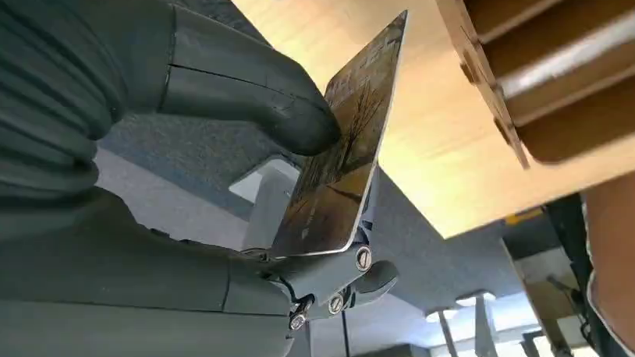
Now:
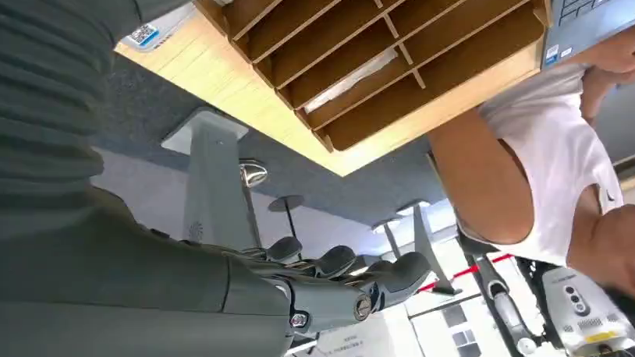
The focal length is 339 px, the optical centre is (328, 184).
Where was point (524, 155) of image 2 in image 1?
out of view
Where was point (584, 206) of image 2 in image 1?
out of view
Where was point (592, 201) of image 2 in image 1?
out of view
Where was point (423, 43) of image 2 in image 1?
out of view
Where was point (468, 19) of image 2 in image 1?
out of view
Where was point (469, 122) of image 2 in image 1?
[633, 187]
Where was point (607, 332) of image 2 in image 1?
out of view
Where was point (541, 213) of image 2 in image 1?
out of view
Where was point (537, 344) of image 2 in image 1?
out of view
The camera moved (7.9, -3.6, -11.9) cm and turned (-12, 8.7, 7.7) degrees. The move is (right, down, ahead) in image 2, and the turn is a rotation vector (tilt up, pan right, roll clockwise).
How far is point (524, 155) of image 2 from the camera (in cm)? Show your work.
Same point in image 1: out of view, so can't triangulate
Depth by eye ≈ 62.3 cm
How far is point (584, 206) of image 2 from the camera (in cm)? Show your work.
Same point in image 1: out of view, so can't triangulate
Depth by eye ≈ 65.8 cm
